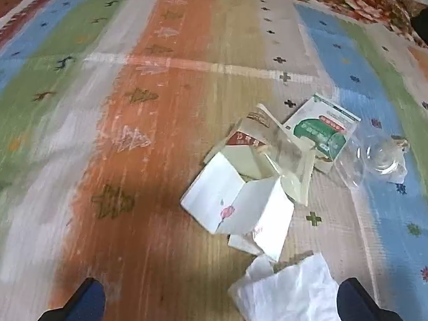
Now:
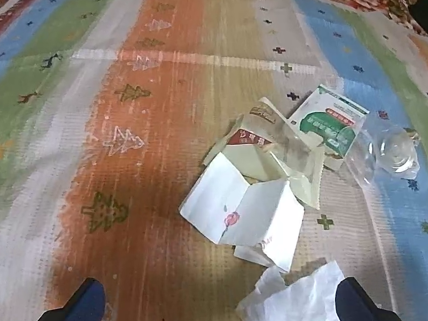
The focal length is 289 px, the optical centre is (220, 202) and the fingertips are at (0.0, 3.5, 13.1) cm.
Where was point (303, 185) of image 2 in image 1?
[292, 184]
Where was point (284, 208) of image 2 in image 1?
[274, 204]
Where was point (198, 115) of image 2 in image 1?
[201, 117]
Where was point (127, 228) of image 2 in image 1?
[133, 217]
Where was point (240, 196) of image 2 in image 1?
[236, 192]
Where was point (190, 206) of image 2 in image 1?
[190, 199]
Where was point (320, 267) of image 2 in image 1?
[306, 258]
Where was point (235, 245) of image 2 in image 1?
[230, 235]
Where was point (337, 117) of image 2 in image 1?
[329, 124]
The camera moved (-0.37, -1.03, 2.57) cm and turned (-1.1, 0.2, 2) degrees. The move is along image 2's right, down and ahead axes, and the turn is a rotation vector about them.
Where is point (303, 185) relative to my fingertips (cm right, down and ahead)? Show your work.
In image 1: (292, 184)
Lens distortion: small
Corrected for the turn = (292, 184) rotated by (1.1, -0.2, -2) degrees = (290, 176)
Disparity in x = 290 - 303 = -13 px
Pixels from centre = 290 - 220 = 70 px
Depth = (focal length × move right - pixels from centre × move ahead) / disparity = (289 × (-0.37) - 70 × 2.57) / (-13) = (-106.93 - 179.9) / (-13) = -286.83 / (-13) = 22.1 cm
Right of the camera ≈ 6.5 cm
Down from the camera ≈ -1.3 cm
From the fingertips = (right, down, depth) - fingertips = (6.5, -1.3, 22.1) - (0.0, 3.5, 13.1) = (6.5, -4.8, 9.0) cm
Between the fingers? no
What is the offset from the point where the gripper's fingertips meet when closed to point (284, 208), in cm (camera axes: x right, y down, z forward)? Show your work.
In image 1: (274, 204)
Lens distortion: too large to triangulate
Depth ≈ 21.6 cm
Right of the camera = (x - centre x) × depth / focal length = (284 - 220) × 21.6 / 289 = 4.8 cm
Down from the camera = (y - centre y) × depth / focal length = (208 - 202) × 21.6 / 289 = 0.4 cm
From the fingertips = (right, down, depth) - fingertips = (4.8, 0.4, 21.6) - (0.0, 3.5, 13.1) = (4.8, -3.1, 8.5) cm
Between the fingers? no
